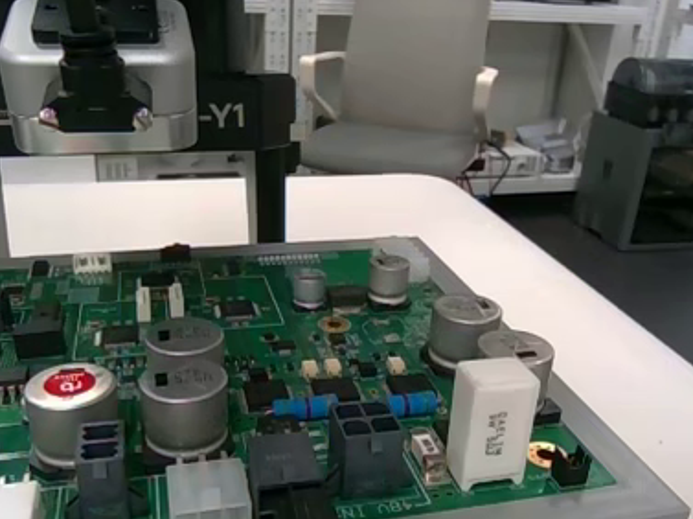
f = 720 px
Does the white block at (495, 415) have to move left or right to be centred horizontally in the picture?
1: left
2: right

1: left

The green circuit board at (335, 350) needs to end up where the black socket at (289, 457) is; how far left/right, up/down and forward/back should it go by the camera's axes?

0.8 centimeters to the left, then 1.8 centimeters down, then 6.1 centimeters back

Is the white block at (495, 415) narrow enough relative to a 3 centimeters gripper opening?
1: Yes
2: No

1: Yes

